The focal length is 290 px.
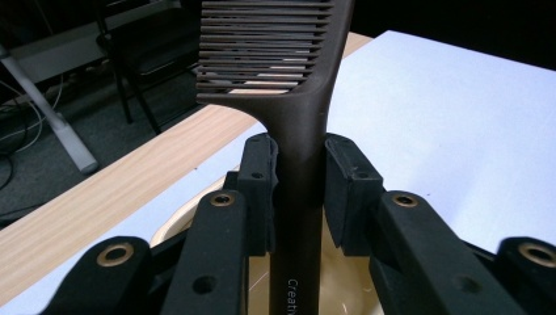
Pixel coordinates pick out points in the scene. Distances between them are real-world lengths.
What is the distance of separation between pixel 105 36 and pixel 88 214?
0.809 metres

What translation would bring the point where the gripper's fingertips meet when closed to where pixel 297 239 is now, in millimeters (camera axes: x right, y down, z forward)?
(-3, 28, -9)

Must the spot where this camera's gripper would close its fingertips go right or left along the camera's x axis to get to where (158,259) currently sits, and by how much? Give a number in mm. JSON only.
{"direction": "left", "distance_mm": 38}

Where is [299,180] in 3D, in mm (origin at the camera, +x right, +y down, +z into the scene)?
(8, 8, 101)

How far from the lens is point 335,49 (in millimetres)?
100

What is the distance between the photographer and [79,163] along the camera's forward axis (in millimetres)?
1168

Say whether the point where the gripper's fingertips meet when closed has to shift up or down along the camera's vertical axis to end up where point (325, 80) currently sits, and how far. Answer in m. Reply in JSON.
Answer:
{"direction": "up", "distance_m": 0.029}

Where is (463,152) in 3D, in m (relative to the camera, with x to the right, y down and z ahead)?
(0.182, -0.005, 0.277)

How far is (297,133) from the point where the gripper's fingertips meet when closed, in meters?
0.017

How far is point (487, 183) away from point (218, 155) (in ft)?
0.824

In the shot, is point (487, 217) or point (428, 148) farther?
point (428, 148)

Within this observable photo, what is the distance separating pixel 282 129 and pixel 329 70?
2.7 centimetres

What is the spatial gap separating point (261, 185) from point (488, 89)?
38.7 cm

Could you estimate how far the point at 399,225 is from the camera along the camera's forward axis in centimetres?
6.5

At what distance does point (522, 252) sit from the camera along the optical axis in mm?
61

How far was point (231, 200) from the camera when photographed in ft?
0.243

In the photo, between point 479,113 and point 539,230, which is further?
point 479,113

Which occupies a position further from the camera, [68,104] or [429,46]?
[68,104]

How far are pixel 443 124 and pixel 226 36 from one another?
0.287 metres

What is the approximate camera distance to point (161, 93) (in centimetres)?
153.2

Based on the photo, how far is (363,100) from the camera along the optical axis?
0.344 m

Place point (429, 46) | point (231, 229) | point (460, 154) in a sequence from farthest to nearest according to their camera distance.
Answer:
1. point (429, 46)
2. point (460, 154)
3. point (231, 229)

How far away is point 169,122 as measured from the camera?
1357mm

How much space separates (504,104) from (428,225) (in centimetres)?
35.5

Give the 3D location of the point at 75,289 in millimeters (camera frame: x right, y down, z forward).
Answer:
(-37, 24, 51)

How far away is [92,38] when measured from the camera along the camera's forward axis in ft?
4.271

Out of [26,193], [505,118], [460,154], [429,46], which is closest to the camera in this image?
[460,154]
